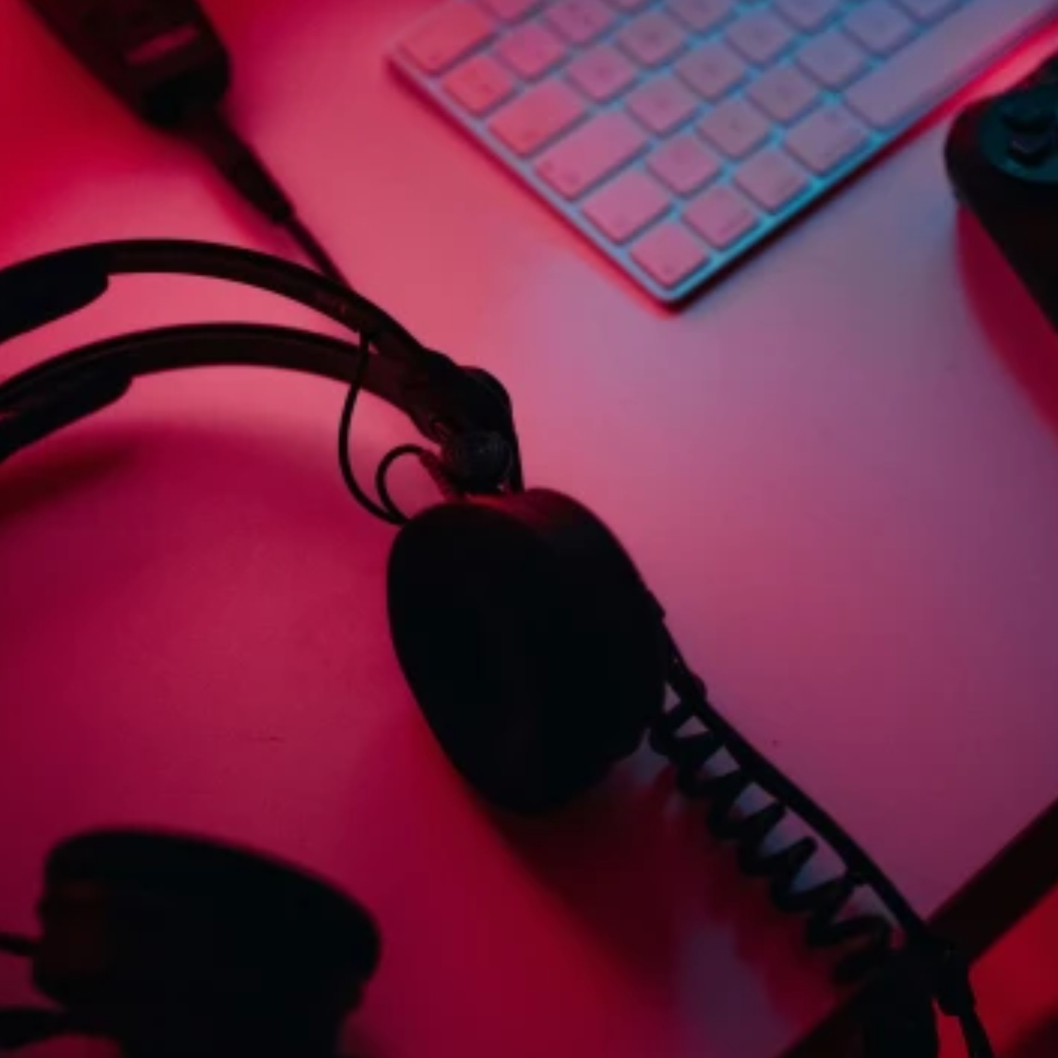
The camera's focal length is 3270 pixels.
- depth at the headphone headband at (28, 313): 79 cm
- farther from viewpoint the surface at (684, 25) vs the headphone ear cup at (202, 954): The surface at (684, 25)
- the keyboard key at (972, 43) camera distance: 89 cm
